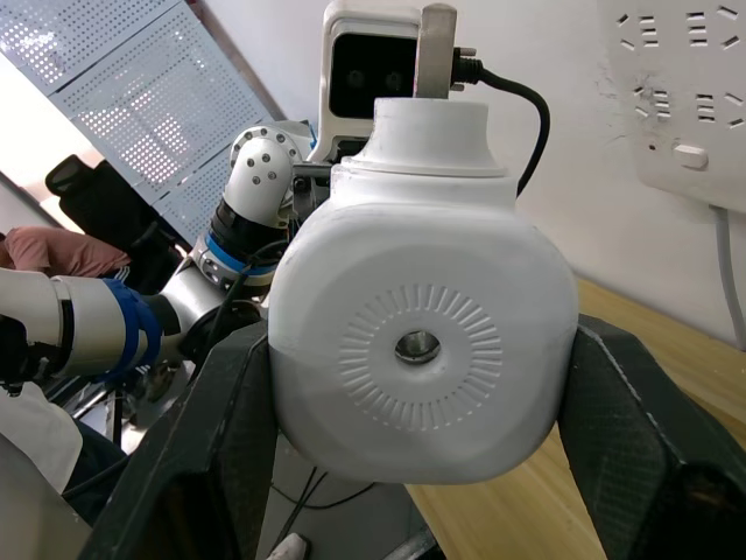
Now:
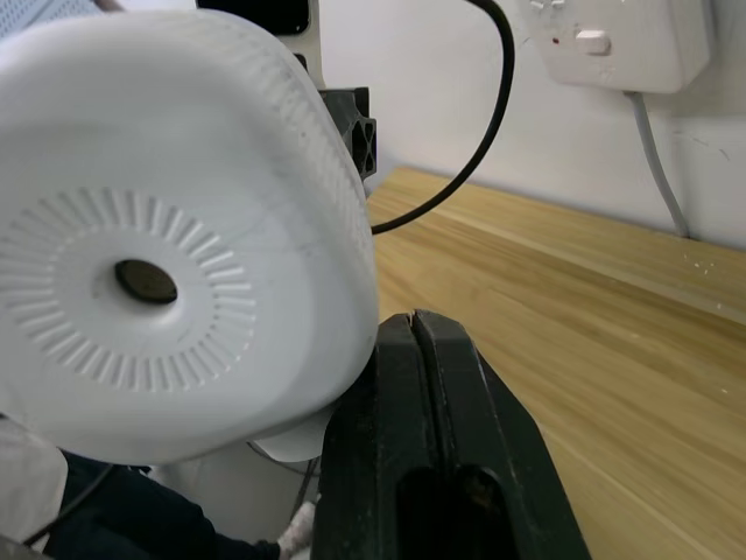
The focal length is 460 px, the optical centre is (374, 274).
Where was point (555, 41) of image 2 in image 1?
[651, 147]
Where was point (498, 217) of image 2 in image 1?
hidden
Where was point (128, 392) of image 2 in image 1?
moved
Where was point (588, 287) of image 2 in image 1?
hidden
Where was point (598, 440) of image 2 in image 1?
hidden
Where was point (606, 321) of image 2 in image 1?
hidden
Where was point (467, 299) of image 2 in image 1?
hidden
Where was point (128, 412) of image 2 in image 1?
moved
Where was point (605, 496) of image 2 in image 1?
out of view
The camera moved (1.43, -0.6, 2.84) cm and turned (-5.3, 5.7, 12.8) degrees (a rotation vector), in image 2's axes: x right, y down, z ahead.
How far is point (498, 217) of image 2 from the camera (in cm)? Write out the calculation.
Same point in image 1: hidden, so can't triangulate
Estimated depth ≈ 51.1 cm
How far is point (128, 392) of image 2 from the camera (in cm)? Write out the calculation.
Same point in image 1: it moved, so can't triangulate
Estimated depth ≈ 6.5 cm
